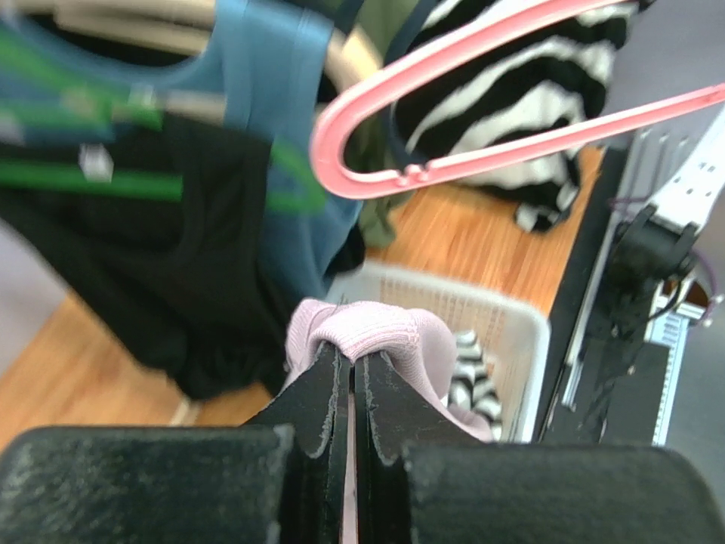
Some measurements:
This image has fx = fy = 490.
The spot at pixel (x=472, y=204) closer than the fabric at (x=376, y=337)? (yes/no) No.
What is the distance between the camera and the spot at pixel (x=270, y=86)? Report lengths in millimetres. 339 mm.
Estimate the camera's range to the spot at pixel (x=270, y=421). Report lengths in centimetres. 7.8 cm.
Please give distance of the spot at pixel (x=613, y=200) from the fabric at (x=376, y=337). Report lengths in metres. 0.777 m.
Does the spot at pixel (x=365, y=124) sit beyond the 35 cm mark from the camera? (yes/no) Yes.
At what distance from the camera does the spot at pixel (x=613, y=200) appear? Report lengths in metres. 0.777 m.
